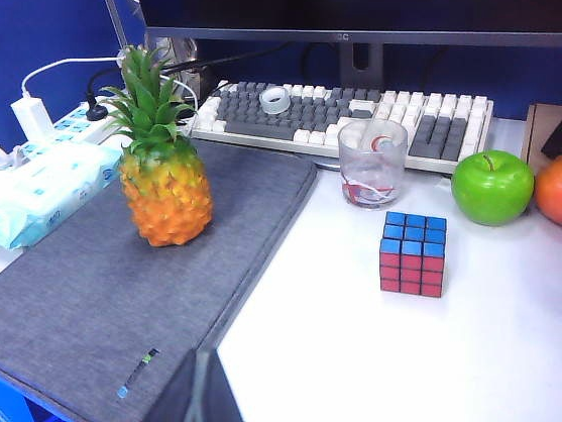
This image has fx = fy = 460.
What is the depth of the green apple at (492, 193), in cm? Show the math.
Physical size ≈ 8.2 cm
Edges: (492, 150), (492, 224)
Apparent size = 224 - 150 = 74 px
Depth = focal length × physical size / apparent size = 460 × 8.2 / 74 = 51.0 cm
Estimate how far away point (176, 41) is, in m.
0.773
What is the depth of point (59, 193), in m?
0.630
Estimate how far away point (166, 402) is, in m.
0.079
